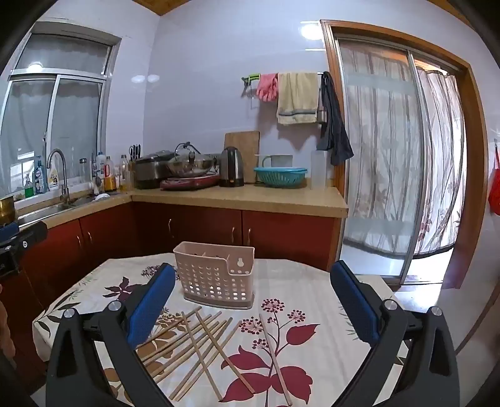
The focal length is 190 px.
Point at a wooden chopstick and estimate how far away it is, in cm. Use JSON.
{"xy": [271, 351], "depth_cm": 30.0}
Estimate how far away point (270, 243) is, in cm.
76.6
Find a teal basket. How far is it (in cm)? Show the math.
Location: (278, 177)
Edge pixels: (257, 177), (304, 177)
Apparent span = 304 - 257 = 47 px
Physical span ~ 25.8 cm
Distance = focal length * physical span / apparent span = 190 * 25.8 / 47 = 104.3 cm
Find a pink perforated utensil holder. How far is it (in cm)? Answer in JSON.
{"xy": [216, 276], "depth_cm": 40.5}
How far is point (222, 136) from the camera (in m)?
1.31
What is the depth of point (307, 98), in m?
0.98
